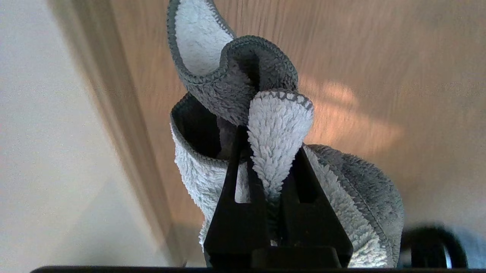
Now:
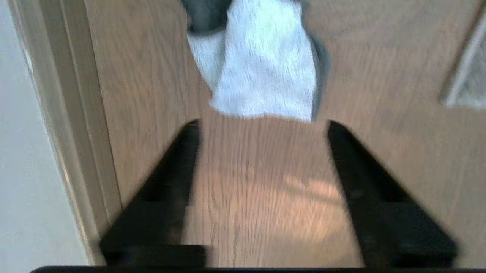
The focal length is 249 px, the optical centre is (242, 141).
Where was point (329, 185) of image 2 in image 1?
[345, 88]
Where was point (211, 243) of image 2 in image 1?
hidden
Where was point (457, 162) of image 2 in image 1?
out of view
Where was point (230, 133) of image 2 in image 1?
[243, 26]
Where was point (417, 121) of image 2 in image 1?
[460, 9]
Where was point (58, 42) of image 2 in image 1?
out of view
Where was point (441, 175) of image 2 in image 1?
[471, 77]
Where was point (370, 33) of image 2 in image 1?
out of view
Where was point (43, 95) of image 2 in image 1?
out of view
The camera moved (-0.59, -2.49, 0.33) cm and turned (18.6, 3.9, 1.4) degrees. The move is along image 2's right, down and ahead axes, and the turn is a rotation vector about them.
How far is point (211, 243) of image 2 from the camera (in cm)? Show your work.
Same point in image 1: hidden, so can't triangulate
Depth by eye ~ 41.1 cm
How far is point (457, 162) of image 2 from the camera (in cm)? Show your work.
Same point in image 1: out of view, so can't triangulate
Depth by eye ~ 29.1 cm
